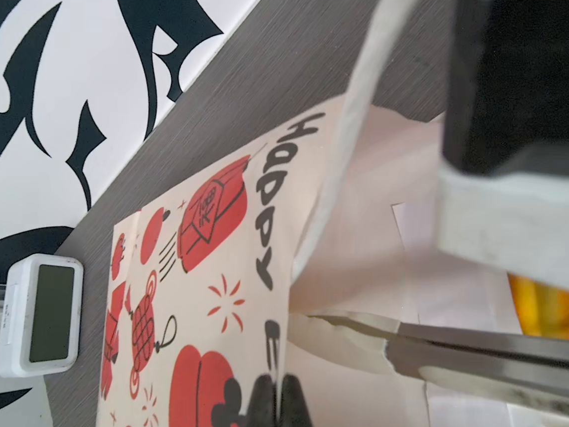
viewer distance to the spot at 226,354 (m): 0.110
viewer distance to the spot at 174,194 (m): 0.184
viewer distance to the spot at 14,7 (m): 0.334
